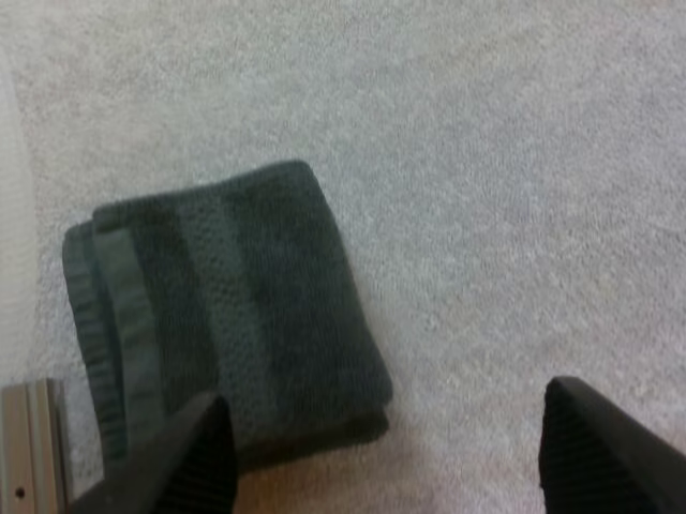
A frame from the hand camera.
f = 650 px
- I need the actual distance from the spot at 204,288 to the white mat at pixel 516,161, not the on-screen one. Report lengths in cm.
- 18.7 cm
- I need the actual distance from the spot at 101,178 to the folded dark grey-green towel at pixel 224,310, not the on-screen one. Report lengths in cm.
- 13.5 cm
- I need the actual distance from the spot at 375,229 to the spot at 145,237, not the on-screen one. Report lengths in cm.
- 12.4 cm
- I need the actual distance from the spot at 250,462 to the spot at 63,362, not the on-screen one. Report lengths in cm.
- 12.7 cm
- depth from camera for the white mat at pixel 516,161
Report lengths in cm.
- 37.3 cm
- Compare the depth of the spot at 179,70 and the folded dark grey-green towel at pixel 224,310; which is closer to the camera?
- The folded dark grey-green towel at pixel 224,310
